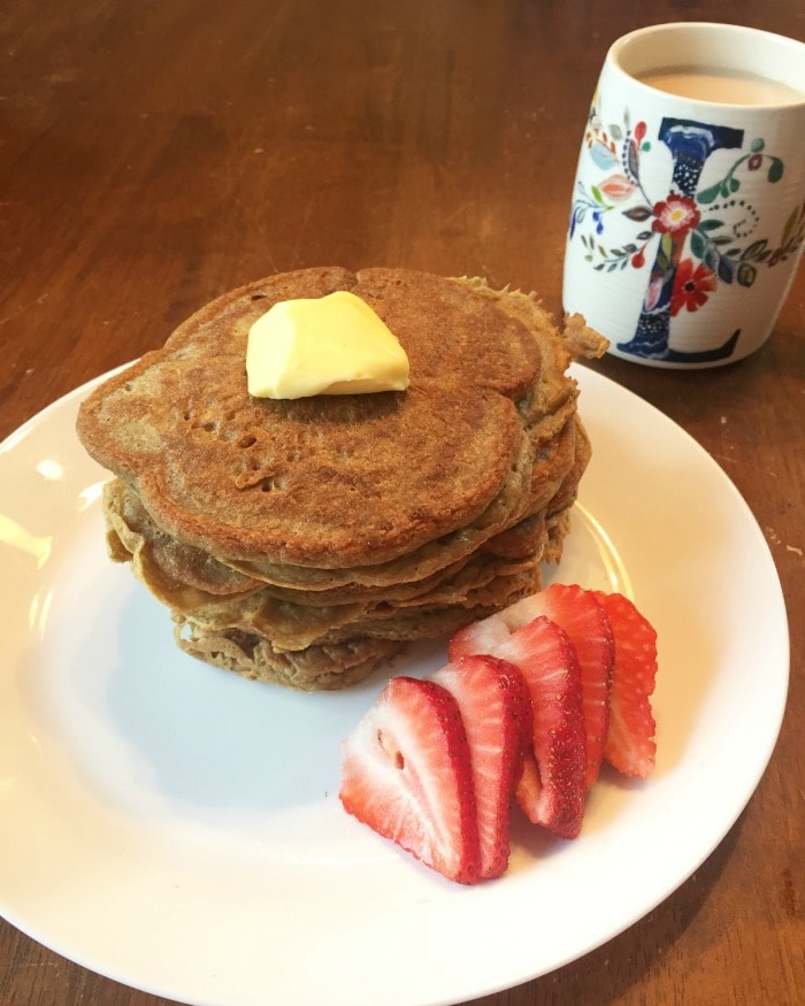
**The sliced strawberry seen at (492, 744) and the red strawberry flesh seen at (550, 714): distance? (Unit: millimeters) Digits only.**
15

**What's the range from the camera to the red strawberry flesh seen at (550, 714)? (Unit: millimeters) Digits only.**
267

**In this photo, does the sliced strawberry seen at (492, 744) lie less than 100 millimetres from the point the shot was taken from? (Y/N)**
N

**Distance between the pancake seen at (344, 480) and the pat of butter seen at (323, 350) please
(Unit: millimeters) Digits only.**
30

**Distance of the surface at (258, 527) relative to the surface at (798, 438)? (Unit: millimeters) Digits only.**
194

